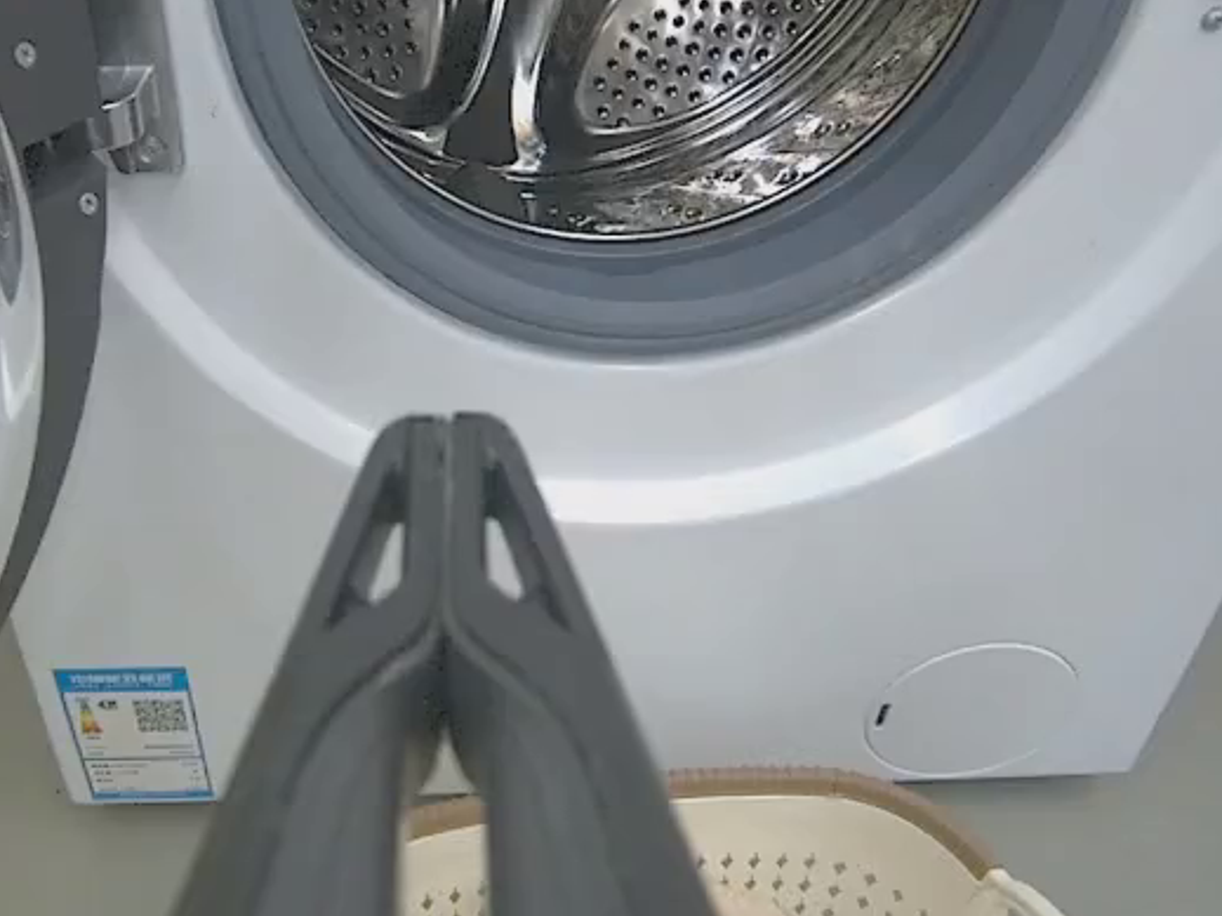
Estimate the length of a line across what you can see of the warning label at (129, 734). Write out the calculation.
Physical size ≈ 6.6 cm
Edges: (73, 736), (198, 732)
Size in the image = √((198 - 73)² + (736 - 732)²) = 125 px
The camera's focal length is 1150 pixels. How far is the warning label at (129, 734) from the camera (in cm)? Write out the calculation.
Depth = focal length × physical size / size in the image = 1150 × 6.6 / 125 = 60.7 cm
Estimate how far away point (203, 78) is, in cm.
42.7
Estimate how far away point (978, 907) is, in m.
0.466
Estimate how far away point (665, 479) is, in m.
0.529
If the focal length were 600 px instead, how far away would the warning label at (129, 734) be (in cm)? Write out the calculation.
Depth = focal length × physical size / size in the image = 600 × 6.6 / 125 = 31.7 cm
